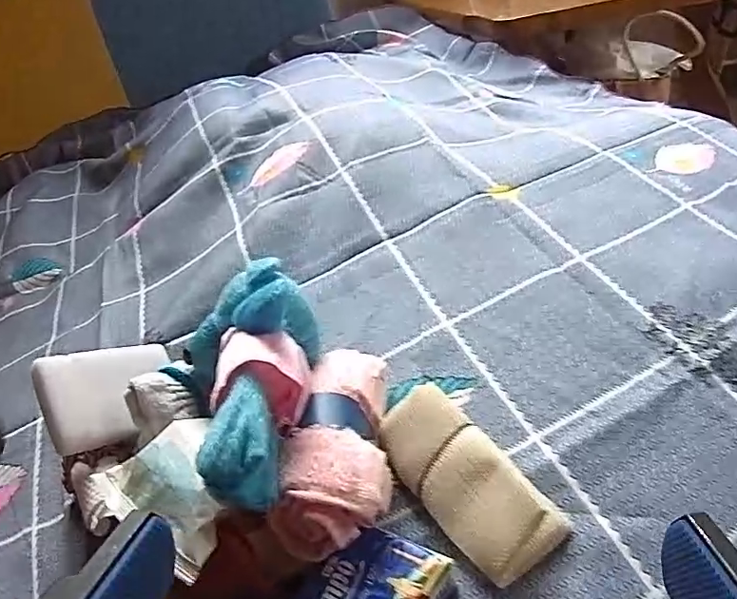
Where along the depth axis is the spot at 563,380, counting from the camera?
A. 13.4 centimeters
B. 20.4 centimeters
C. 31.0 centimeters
C
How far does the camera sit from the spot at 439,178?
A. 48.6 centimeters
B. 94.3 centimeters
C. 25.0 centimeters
A
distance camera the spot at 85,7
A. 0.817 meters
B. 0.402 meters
A
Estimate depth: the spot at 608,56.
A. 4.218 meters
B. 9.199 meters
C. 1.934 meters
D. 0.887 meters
D
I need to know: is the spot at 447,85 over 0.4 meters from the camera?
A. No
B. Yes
B
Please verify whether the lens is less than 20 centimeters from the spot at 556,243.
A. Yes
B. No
B
